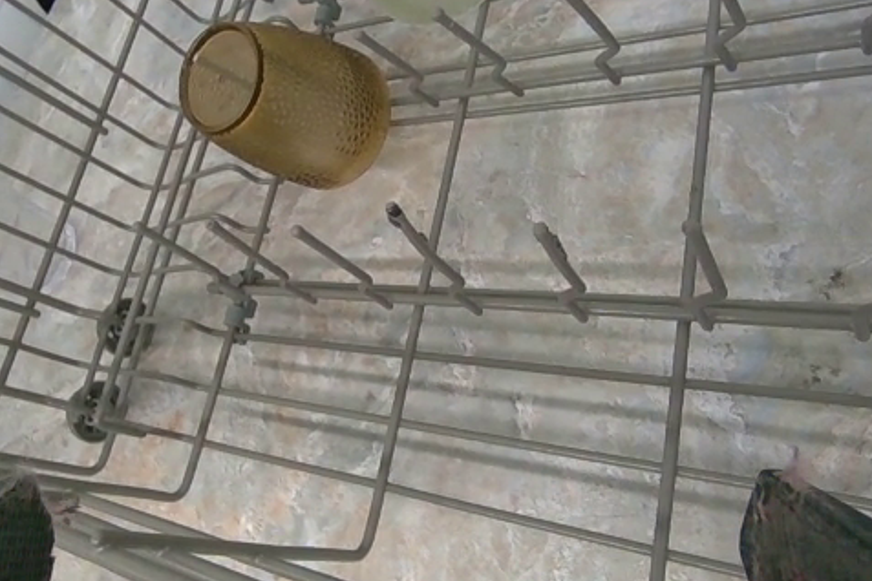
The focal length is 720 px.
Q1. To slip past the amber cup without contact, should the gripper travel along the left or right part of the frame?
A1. right

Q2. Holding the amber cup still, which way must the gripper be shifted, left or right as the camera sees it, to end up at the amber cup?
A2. left

